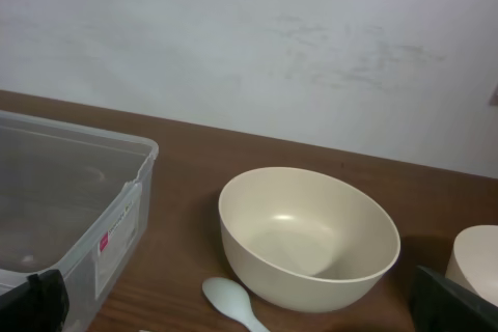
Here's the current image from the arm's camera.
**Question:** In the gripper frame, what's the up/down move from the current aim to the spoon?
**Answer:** 6.0 in down

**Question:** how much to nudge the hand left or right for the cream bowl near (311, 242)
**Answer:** 3.6 in to the right

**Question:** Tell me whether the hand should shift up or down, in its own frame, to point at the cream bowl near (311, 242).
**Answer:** down

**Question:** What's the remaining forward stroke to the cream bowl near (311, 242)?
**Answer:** roughly 9.3 in

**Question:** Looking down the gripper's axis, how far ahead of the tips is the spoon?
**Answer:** roughly 5.8 in

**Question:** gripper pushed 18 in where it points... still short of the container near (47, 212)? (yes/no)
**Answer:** no

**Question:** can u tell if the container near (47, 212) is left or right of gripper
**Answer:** left

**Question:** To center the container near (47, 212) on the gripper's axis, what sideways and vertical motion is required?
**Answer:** 7.9 in to the left, 5.0 in down

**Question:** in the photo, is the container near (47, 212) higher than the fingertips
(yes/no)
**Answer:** yes

